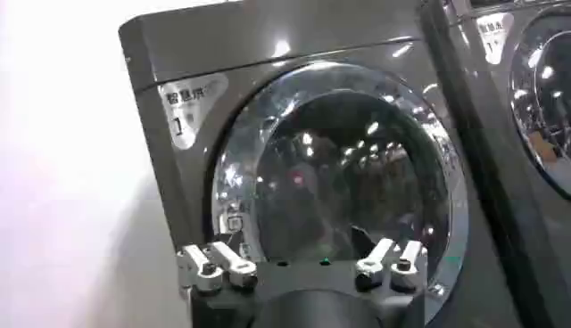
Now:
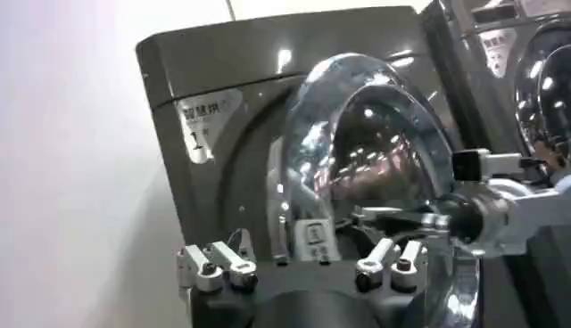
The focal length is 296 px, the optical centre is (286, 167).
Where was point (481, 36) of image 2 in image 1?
[477, 21]
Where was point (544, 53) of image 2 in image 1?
[542, 38]
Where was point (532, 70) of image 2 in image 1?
[529, 57]
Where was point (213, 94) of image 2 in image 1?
[198, 78]
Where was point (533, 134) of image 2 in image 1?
[530, 124]
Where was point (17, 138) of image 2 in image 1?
[6, 126]
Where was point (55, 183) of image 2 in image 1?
[46, 172]
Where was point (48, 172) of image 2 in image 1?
[38, 161]
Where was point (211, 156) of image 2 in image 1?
[195, 141]
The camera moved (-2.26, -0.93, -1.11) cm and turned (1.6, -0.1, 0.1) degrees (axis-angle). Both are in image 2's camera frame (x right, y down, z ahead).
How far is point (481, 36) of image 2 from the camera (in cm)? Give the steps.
Same point in image 1: (477, 21)
Lens distortion: small
Without the rotation = (477, 21) rotated by (-1.6, 0.1, -0.1) degrees = (475, 31)
Parallax in x = 475 − 481 = -6 px, too small to triangulate
Depth by eye ≈ 77.6 cm
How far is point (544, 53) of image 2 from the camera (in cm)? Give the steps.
Same point in image 1: (542, 38)
Lens distortion: small
Without the rotation = (542, 38) rotated by (-1.6, 0.1, -0.1) degrees = (540, 47)
Parallax in y = 47 − 53 = -6 px, too small to triangulate
Depth by eye ≈ 84.3 cm
